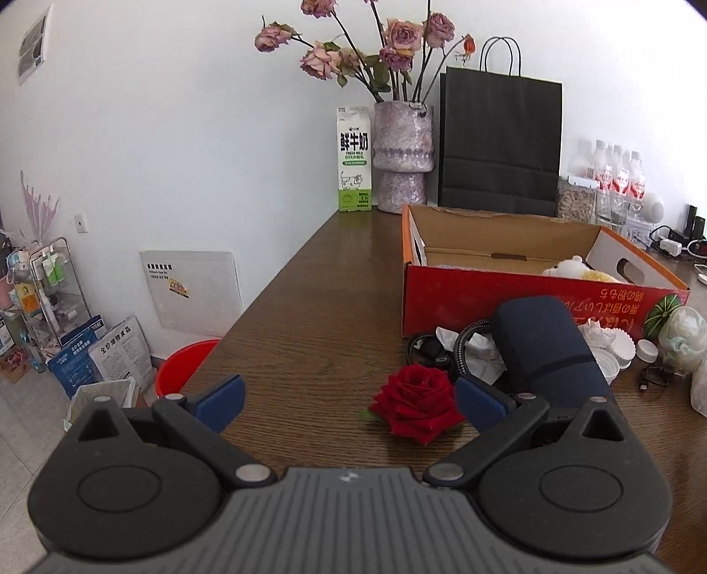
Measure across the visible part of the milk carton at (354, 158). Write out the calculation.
Actual size ≈ 6.8 cm
Edge pixels: (338, 159), (370, 158)
Size in pixels = √((370 - 338)² + (159 - 158)²) = 32 px
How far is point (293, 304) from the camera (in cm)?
35.5
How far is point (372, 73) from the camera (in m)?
0.556
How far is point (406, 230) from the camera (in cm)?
33.9
